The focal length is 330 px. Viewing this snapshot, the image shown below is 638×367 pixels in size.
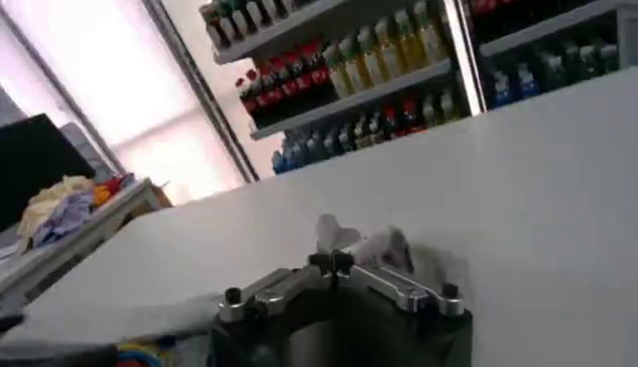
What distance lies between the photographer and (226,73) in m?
2.150

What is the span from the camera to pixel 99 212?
1.199m

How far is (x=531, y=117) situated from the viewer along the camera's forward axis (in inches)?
16.95

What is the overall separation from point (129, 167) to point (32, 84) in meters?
0.974

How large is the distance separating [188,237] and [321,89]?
959 mm

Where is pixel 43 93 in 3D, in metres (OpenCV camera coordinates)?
(-2.336, -0.806, 2.728)

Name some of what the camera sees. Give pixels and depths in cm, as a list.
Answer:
- worktop (518, 180): 33.7 cm

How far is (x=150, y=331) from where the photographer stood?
1.242ft

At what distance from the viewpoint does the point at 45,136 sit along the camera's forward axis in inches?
54.46

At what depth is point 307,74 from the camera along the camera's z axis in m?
1.332

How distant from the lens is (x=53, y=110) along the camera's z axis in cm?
279.4

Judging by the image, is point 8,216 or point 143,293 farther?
point 8,216

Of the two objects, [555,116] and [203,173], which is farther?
[203,173]

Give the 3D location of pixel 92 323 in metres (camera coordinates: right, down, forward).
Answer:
(-0.324, 0.188, 0.459)

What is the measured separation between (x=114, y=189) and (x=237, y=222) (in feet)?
3.760

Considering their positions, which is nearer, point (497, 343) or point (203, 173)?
point (497, 343)

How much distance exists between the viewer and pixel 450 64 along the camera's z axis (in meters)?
1.133

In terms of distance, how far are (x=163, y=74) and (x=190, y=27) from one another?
43.5cm
